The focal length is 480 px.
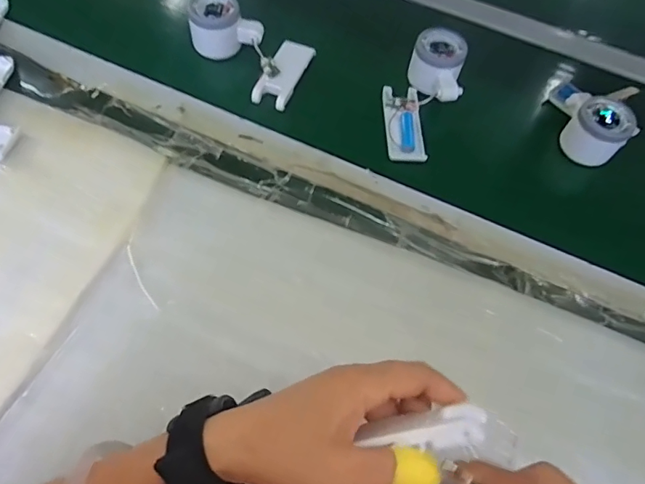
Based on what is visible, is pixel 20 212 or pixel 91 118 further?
pixel 91 118

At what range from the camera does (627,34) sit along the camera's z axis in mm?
1153

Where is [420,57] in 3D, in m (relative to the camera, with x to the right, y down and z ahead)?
(0.113, -0.212, 0.550)

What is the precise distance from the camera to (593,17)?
1.216m

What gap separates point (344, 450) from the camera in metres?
0.240

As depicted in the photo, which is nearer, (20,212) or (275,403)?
(275,403)

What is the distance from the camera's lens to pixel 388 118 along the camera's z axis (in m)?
0.543

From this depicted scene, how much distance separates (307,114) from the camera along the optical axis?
781 millimetres

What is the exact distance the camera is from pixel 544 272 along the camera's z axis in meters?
0.457

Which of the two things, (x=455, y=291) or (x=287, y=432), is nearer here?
(x=287, y=432)

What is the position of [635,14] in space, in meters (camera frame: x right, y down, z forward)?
(0.739, -0.538, 1.132)

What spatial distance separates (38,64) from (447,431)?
0.570 meters

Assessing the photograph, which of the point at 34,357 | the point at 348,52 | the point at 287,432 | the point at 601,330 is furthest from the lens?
the point at 348,52

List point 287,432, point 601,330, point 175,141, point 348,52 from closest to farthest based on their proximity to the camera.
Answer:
point 287,432
point 601,330
point 175,141
point 348,52

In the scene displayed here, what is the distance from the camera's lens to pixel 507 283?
0.449 meters

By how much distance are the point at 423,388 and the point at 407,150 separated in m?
0.312

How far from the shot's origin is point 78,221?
0.444 m

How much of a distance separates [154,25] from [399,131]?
3.831ft

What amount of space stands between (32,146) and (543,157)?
574 mm

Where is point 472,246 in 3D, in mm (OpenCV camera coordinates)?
(146, 5, 466)

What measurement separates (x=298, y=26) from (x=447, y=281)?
0.505 metres

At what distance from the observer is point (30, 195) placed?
0.450m

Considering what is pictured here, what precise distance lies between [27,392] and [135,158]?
233mm
